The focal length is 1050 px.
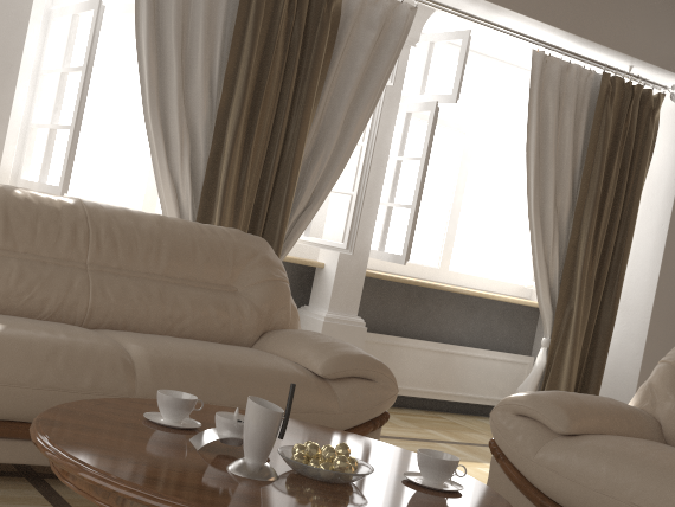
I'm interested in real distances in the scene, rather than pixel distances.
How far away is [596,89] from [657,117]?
0.49 m

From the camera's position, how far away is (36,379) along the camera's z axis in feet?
10.1

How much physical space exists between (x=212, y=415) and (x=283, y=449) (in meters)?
0.48

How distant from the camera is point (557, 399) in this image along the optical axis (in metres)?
3.65

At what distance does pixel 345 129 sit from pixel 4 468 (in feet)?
8.52

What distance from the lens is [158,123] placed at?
4696 mm

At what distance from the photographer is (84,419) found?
2.49 meters

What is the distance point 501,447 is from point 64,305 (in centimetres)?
161

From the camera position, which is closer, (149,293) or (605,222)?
(149,293)

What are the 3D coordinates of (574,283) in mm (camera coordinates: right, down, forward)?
(1373, 174, 6159)

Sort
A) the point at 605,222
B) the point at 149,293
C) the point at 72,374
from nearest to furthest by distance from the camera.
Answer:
the point at 72,374, the point at 149,293, the point at 605,222

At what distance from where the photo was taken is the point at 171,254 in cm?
398

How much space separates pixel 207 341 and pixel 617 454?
4.83ft

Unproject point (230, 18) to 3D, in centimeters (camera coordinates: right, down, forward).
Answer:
(-50, -109, 483)

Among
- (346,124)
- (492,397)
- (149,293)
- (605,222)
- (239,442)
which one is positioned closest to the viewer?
(239,442)

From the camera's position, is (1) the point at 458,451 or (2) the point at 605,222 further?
(2) the point at 605,222

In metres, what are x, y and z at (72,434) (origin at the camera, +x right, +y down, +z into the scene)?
(-0.59, 0.40, 2.32)

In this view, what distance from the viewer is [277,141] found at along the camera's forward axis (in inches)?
196

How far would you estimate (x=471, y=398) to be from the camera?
677 centimetres

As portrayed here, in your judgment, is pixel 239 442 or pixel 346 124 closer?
pixel 239 442

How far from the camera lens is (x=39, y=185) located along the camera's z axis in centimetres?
490

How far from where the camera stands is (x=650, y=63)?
20.2ft

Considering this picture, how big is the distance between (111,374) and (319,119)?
2264 mm
